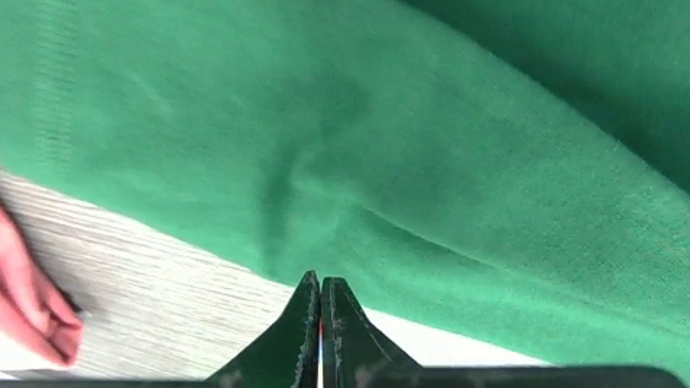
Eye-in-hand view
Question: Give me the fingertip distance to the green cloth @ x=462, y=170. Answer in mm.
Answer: 48 mm

